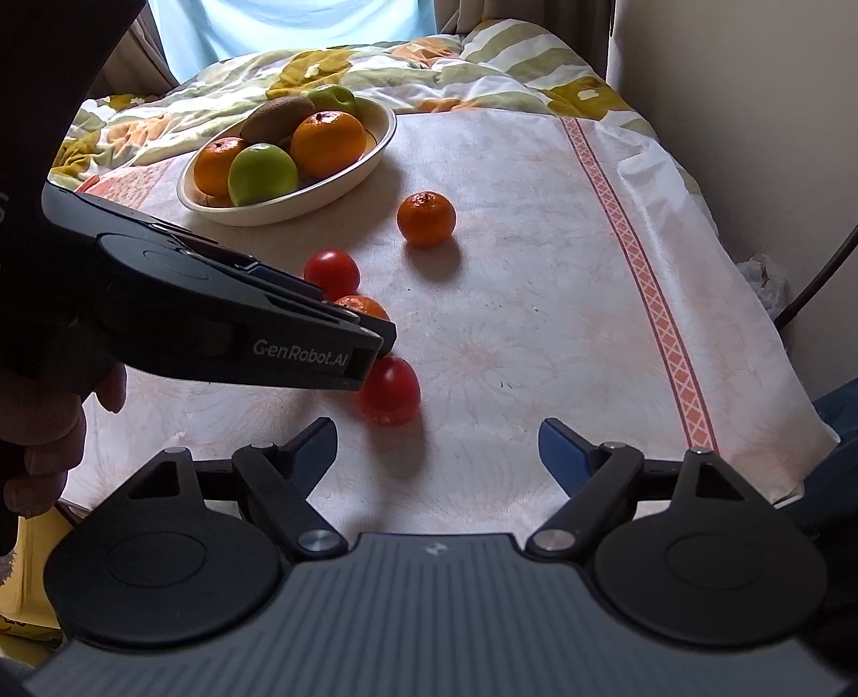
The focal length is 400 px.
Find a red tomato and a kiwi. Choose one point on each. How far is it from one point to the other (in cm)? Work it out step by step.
Red tomato: at (389, 398), depth ≈ 17.1 cm
Kiwi: at (278, 117), depth ≈ 27.2 cm
Difference across the image ≈ 22.6 cm
Depth difference = 27.2 - 17.1 = 10.1 cm
Total distance = √(difference across the image² + depth difference²) = √(22.6² + 10.1²) = 24.8 cm
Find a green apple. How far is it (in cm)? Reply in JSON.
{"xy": [263, 172], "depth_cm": 24.5}
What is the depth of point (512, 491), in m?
0.165
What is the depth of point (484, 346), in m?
0.210
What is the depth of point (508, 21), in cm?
88.1
